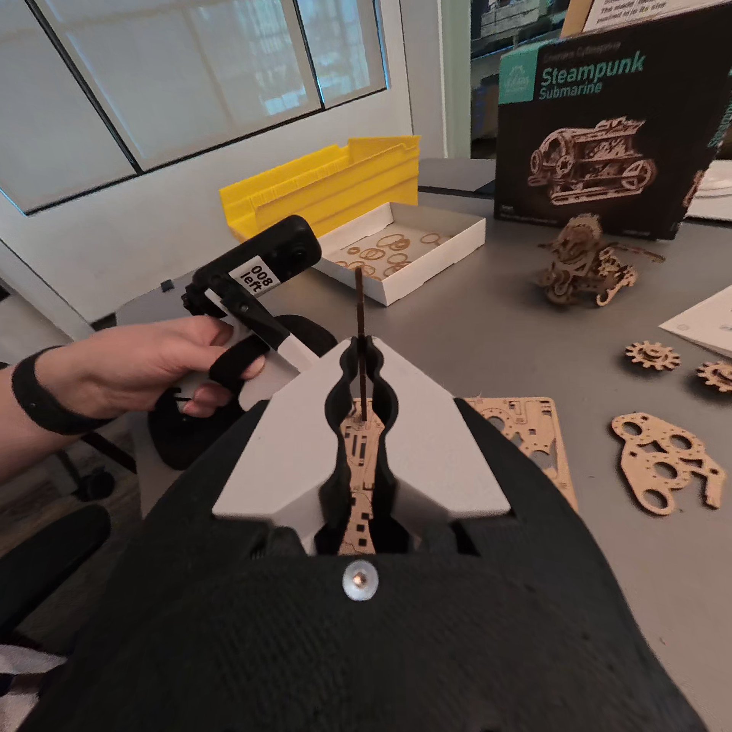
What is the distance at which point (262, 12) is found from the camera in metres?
2.146

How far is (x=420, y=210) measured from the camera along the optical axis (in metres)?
0.453

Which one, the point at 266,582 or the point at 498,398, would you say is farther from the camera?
the point at 498,398

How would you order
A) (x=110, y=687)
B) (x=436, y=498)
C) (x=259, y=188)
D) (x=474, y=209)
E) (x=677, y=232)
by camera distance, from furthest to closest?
(x=259, y=188)
(x=474, y=209)
(x=677, y=232)
(x=436, y=498)
(x=110, y=687)

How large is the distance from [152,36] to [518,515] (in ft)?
10.139

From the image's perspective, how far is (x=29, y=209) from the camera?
6.253 feet

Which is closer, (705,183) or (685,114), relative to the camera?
(685,114)

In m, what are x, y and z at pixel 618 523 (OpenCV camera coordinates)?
(0.133, 0.083, 0.161)

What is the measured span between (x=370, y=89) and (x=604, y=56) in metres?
3.346

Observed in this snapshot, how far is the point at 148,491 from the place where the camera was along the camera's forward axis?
245 millimetres

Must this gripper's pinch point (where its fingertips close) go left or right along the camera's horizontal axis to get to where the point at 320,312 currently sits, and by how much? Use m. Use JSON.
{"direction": "left", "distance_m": 0.054}

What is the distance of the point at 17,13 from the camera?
1.604m

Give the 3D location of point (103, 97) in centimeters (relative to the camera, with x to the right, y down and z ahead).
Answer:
(-161.8, -165.6, 189.6)

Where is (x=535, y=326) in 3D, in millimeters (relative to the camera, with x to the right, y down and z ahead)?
(152, -36, 276)

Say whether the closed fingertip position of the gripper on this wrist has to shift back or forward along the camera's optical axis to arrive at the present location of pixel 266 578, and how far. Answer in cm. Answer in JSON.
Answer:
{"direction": "back", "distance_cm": 10.3}

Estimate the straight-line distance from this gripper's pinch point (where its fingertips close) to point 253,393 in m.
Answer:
0.099

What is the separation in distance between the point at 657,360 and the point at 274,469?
0.265m

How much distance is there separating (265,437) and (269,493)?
0.058 feet

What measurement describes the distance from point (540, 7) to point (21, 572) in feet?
13.728

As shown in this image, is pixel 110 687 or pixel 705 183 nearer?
pixel 110 687

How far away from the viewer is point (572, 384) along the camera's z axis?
0.226 metres

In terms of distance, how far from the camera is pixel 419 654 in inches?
1.67

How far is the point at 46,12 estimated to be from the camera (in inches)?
65.07

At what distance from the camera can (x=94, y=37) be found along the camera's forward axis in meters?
1.781

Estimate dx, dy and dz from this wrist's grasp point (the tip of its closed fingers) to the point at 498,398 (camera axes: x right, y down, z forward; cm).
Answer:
(10.1, 3.8, 7.9)

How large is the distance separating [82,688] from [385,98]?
12.255ft

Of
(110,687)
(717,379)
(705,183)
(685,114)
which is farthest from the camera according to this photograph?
(705,183)
